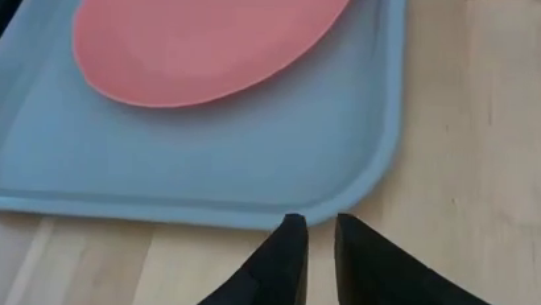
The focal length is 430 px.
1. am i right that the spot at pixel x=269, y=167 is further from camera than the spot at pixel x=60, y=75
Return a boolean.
false
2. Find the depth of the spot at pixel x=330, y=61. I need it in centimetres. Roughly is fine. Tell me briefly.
About 31 cm from the camera.
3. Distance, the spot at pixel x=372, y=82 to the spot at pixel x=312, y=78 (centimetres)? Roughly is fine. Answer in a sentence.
I get 4 cm.
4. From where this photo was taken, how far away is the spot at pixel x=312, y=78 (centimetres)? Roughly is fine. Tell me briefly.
Close to 30 cm.
